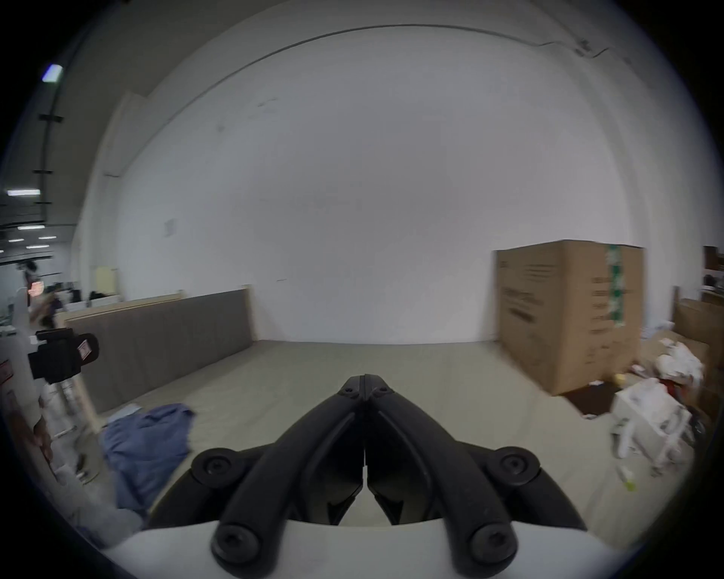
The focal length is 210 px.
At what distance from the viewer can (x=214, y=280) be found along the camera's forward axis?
4.611 feet

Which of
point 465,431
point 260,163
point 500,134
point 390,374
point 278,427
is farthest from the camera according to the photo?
point 260,163

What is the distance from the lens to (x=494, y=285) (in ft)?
3.330

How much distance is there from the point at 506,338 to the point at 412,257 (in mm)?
643

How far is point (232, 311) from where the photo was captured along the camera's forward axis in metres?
1.137

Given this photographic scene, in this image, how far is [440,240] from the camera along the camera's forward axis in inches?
41.47

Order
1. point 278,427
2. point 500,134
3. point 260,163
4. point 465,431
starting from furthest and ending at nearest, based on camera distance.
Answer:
point 260,163, point 500,134, point 278,427, point 465,431

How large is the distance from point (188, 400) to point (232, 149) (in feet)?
5.600

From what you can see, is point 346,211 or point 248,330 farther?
point 248,330

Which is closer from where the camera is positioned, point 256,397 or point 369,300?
point 256,397

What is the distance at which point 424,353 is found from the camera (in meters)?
0.937

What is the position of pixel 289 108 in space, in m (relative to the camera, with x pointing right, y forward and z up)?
(-0.523, 1.119, 1.309)

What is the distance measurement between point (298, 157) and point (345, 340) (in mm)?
1181

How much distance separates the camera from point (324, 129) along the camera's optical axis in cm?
109.4

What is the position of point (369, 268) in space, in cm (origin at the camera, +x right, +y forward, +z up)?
(4.2, 114.9, 11.7)

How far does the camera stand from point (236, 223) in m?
1.301

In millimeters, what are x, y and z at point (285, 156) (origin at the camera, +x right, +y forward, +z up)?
(-501, 1167, 874)

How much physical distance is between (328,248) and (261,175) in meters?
0.729

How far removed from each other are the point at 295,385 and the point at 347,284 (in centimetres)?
62.3

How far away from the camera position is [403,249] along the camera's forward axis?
1100mm

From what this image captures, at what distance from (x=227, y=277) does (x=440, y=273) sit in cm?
142.8

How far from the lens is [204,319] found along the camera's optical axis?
36.00 inches

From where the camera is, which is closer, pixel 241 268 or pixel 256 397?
pixel 256 397
